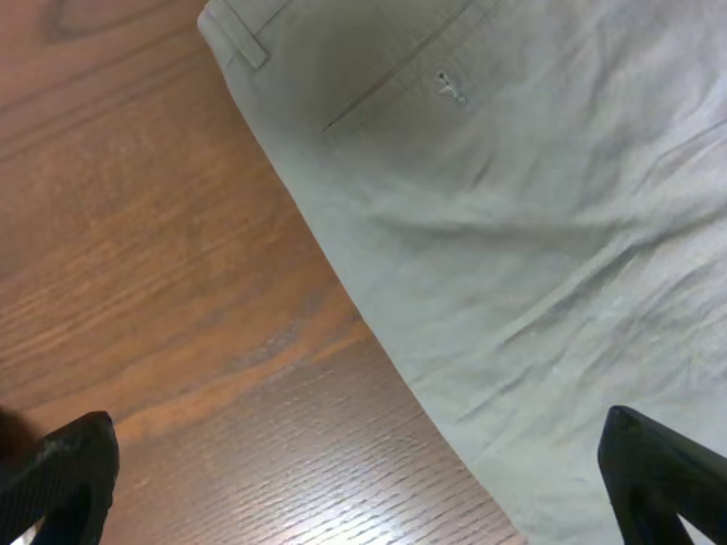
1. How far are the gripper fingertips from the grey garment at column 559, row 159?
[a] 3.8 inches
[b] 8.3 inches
[b]
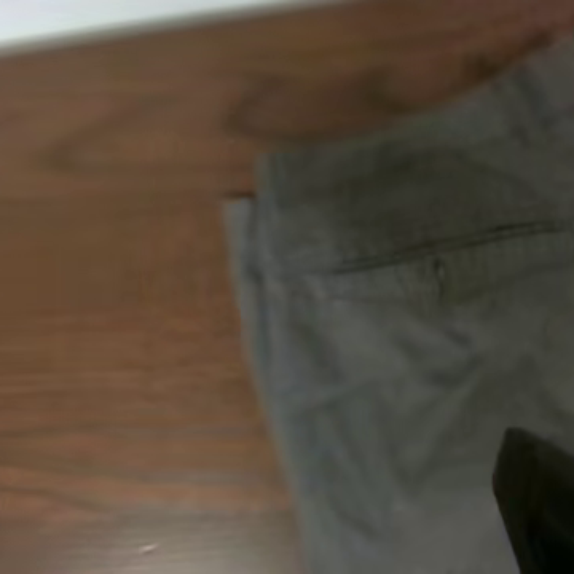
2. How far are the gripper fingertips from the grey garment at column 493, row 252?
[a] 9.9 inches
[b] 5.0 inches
[a]
